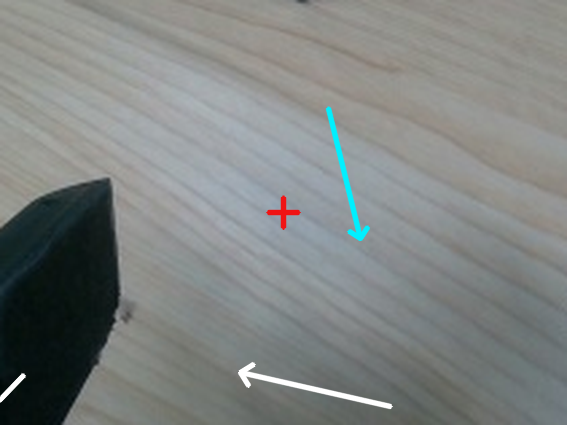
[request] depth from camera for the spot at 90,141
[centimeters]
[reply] The camera is 17.0cm from the spot at 90,141.
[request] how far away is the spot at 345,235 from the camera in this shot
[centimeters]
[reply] It's roughly 14.9cm from the lens.
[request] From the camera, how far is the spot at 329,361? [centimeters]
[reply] 13.3cm from the camera.
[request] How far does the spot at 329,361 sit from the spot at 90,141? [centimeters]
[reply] Looks like 9.3cm.
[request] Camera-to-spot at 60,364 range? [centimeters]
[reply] About 7.7cm.
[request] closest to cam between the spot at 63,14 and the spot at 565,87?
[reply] The spot at 565,87 sits closer.
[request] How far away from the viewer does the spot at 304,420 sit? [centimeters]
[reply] It's roughly 12.7cm from the lens.
